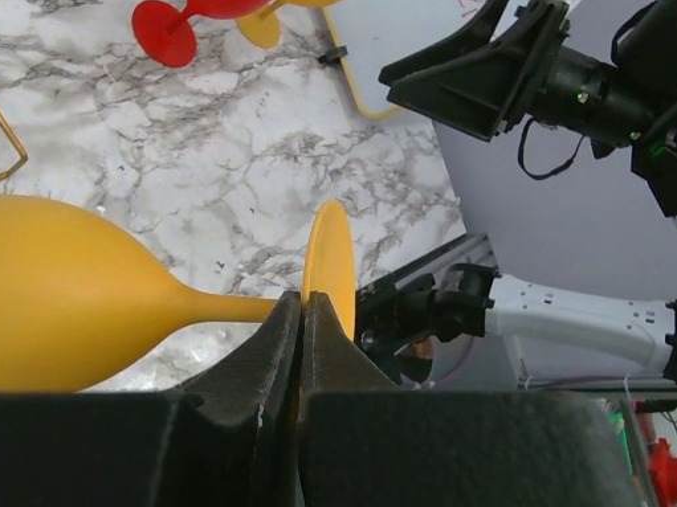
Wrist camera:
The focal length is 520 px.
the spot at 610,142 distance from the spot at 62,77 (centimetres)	47.8
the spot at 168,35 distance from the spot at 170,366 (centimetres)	34.4
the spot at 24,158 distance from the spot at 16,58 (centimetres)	9.7
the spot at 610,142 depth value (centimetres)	42.1
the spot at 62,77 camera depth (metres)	0.458
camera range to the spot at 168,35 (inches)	21.3
